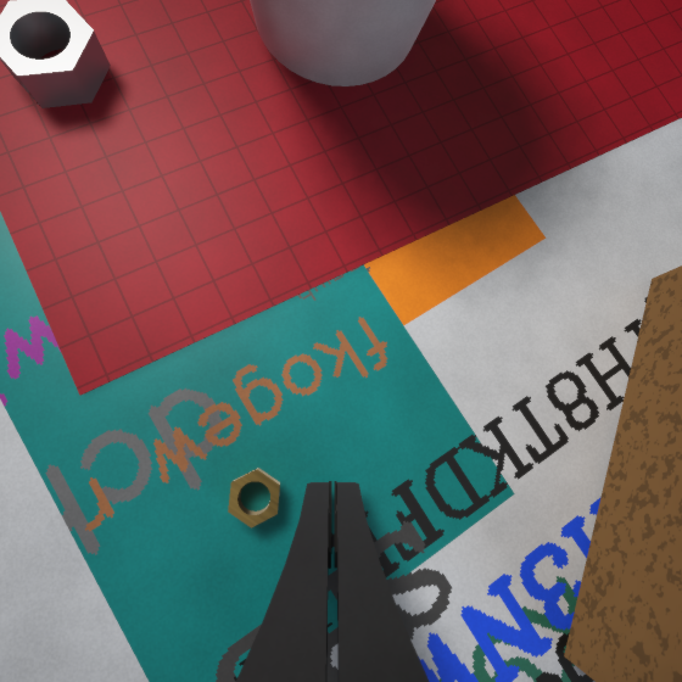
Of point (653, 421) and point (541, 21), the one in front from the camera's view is point (653, 421).
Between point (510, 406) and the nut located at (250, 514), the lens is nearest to the nut located at (250, 514).
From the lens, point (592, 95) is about 16.8 cm away.
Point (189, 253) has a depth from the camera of 13.9 cm.
